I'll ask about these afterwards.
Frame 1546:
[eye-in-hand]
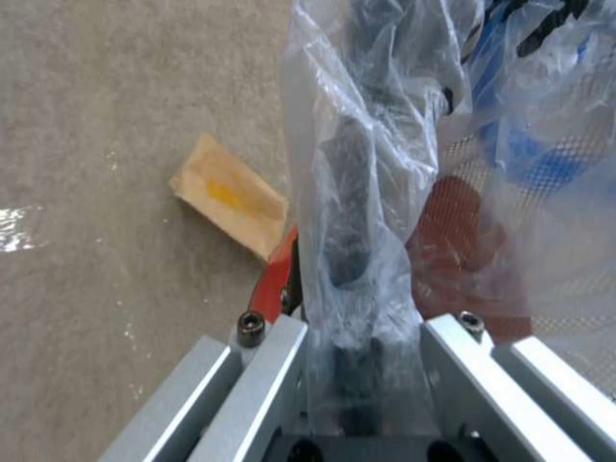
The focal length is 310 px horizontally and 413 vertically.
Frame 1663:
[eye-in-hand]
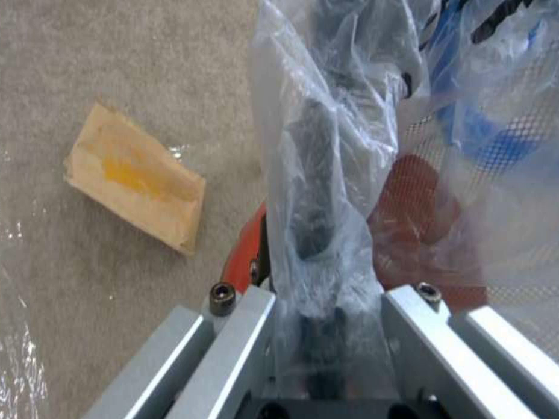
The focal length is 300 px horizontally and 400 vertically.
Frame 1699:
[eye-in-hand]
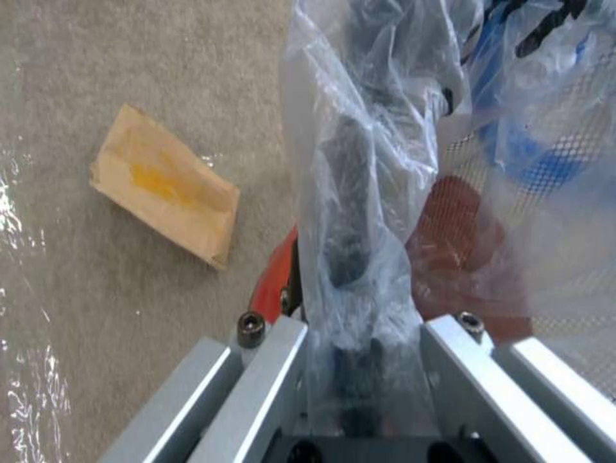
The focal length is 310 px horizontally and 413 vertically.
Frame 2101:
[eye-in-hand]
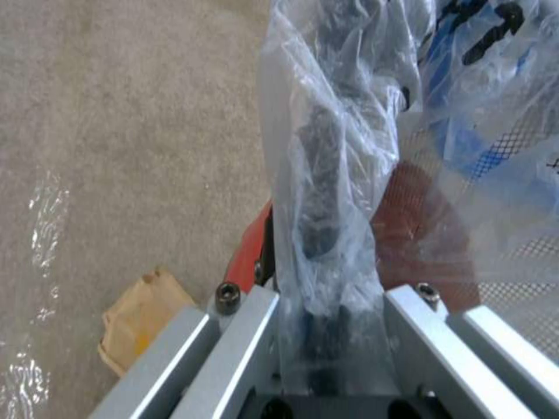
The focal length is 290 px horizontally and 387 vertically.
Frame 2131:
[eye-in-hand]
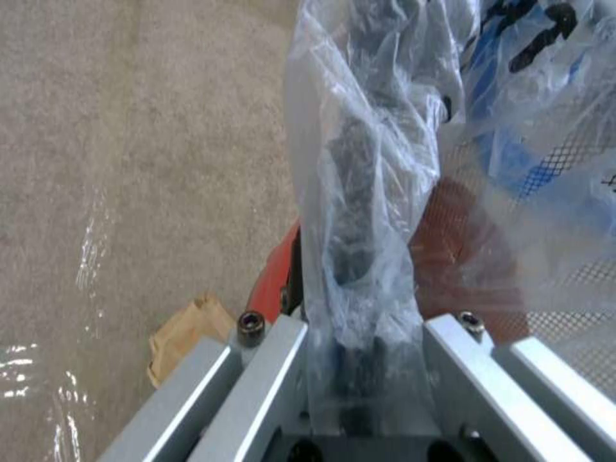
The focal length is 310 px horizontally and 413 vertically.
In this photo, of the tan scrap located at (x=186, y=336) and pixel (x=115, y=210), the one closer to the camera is the tan scrap located at (x=186, y=336).
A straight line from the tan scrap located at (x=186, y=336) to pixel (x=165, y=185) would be 22.0 cm long.
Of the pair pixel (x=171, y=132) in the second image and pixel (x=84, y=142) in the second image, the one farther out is pixel (x=171, y=132) in the second image.
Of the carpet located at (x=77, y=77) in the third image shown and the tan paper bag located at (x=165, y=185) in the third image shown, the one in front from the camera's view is the tan paper bag.
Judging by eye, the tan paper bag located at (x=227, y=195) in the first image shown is 42.0 cm from the camera.
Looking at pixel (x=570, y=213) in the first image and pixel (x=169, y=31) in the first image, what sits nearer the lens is pixel (x=570, y=213) in the first image.
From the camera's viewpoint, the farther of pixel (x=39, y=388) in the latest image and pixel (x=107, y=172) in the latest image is pixel (x=107, y=172) in the latest image.
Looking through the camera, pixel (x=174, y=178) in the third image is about 34.0 cm away.
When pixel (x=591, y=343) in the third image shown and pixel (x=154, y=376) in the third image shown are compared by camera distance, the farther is pixel (x=154, y=376) in the third image shown.
